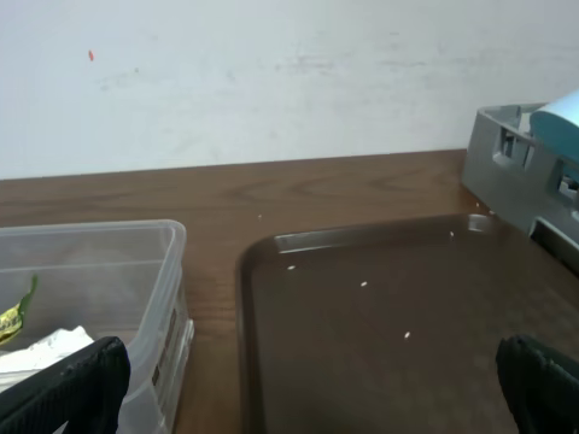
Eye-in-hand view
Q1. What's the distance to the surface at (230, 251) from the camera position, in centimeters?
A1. 41.7

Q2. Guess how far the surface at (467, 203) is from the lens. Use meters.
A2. 0.486

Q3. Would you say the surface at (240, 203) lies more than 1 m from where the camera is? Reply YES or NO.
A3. NO

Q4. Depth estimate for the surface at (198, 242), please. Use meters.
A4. 0.433

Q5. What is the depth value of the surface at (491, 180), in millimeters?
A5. 464

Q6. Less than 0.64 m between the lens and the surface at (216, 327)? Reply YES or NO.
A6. YES

